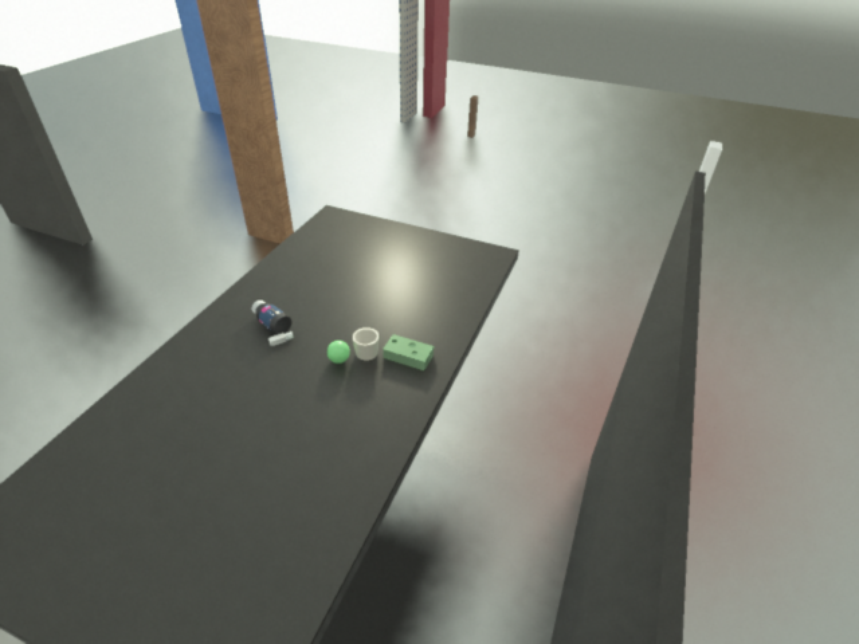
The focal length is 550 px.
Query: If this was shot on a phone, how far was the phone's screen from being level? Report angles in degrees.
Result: 50
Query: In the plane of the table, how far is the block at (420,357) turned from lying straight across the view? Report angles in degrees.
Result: 22
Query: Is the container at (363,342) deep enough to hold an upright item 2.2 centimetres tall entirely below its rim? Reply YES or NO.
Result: YES.
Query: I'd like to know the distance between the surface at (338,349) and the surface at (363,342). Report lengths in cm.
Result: 7.0
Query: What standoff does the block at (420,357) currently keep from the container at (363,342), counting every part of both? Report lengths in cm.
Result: 1.2
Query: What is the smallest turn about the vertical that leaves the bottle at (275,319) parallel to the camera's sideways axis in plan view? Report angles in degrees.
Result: 43
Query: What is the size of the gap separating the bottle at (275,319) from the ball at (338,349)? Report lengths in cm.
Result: 11.8
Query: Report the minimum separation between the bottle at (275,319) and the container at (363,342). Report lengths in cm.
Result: 14.7
